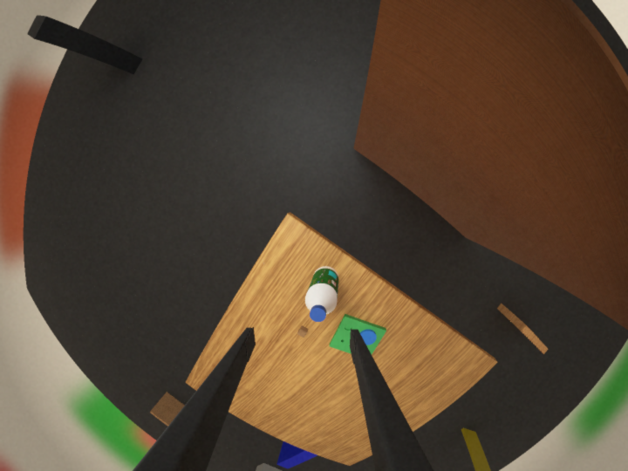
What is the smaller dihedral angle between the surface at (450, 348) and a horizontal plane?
0°
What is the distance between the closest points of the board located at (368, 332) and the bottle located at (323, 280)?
8.0 centimetres
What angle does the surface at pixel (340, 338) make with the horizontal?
1°
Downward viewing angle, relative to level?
77°
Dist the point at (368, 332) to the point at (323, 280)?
22.3 centimetres
